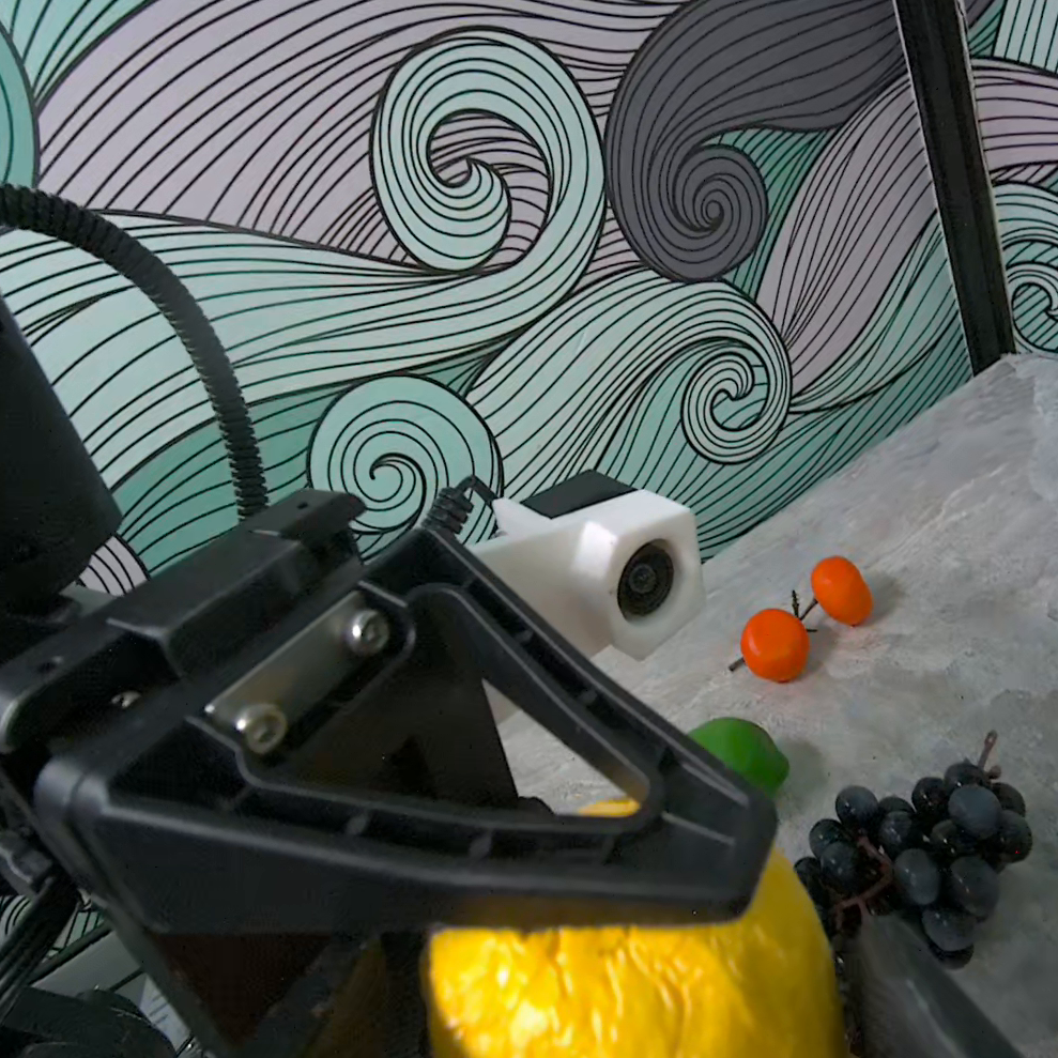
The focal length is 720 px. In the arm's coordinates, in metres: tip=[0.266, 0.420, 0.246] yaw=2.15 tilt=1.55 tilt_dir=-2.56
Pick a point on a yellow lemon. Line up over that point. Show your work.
Yellow lemon: at (640, 1053)
Going straight down, the gripper lands at: (610, 960)
Error right in the picture: about 0.005 m
Error up in the picture: about -0.014 m
Picture right, in the arm's axes = (cos(yaw), sin(yaw)) = (cos(2.15), sin(2.15)) = (-0.547, 0.837)
Picture up, in the arm's axes = (-sin(yaw), cos(yaw)) = (-0.837, -0.547)
Move = error right * picture right + error up * picture up = 0.005 * (-0.547, 0.837) + (-0.014) * (-0.837, -0.547) = (0.009, 0.012) m
Goal = tip + move = (0.266, 0.420) + (0.009, 0.012) = (0.275, 0.432) m
Length of the move = sqrt(0.009^2 + 0.012^2) = 0.015 m
Lined up before moving (within 0.02 m)? 0.015 < 0.02, so yes
